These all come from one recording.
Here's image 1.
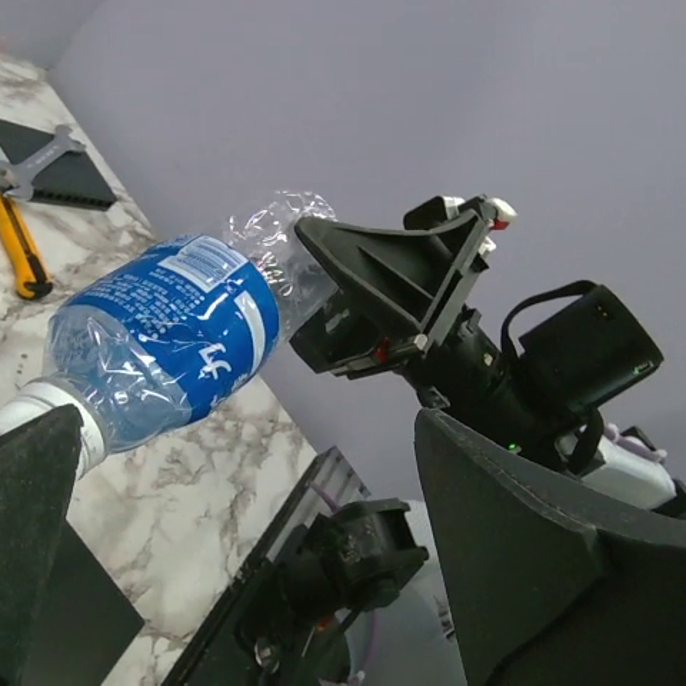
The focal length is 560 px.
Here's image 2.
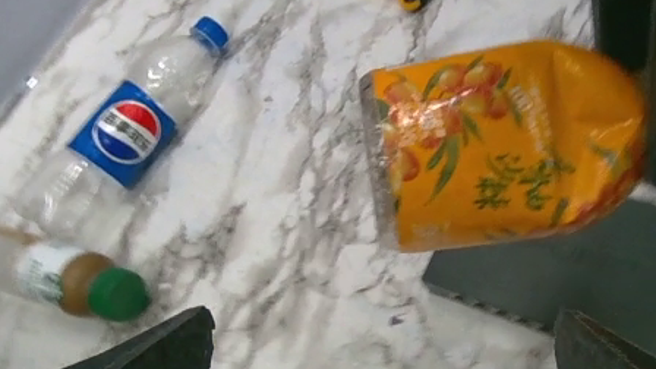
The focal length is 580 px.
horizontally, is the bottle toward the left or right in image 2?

Left

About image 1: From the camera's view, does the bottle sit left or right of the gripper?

Left

